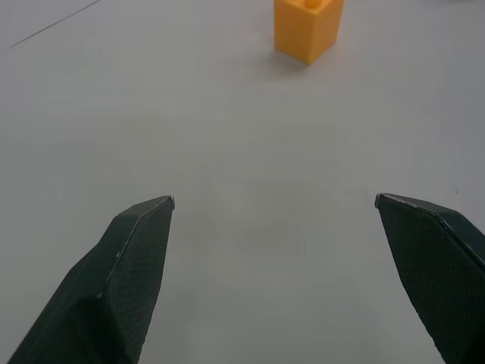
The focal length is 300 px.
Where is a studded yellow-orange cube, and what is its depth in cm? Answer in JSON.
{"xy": [307, 24], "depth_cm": 16.7}
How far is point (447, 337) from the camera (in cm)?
6.6
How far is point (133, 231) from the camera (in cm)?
6.7
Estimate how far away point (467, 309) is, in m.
0.060
